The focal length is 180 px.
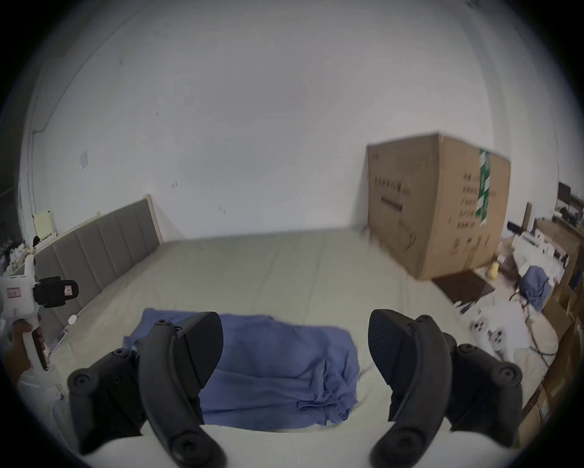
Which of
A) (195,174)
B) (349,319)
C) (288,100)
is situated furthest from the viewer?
(195,174)

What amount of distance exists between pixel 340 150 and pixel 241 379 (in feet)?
3.580

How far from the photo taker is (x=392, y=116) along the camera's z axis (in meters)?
0.807

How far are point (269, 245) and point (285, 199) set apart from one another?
30.4 centimetres

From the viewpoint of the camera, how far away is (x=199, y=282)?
25.09 inches

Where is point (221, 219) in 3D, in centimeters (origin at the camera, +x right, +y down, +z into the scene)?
(-46.5, -9.6, 110.4)

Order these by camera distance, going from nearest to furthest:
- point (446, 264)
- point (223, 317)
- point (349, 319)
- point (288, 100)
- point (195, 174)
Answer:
1. point (349, 319)
2. point (223, 317)
3. point (446, 264)
4. point (288, 100)
5. point (195, 174)

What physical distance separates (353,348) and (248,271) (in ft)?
1.643

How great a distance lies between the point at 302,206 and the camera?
3.479ft

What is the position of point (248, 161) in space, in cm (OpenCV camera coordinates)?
(-25.5, -42.8, 96.5)

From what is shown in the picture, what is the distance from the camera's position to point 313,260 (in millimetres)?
742

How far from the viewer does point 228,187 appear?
1.025 metres

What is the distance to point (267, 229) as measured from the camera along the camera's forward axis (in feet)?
3.679

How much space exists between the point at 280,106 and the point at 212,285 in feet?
3.199

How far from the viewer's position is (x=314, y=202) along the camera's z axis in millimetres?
1049

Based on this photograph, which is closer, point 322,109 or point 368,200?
point 322,109

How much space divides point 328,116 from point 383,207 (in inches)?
23.34

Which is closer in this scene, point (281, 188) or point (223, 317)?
point (223, 317)

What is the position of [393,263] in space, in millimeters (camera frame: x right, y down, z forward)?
(426, 123, 654)

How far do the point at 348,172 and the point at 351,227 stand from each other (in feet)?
1.110

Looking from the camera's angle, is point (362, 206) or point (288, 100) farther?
point (362, 206)

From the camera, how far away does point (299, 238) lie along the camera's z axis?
981mm

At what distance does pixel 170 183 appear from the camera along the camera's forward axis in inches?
39.91
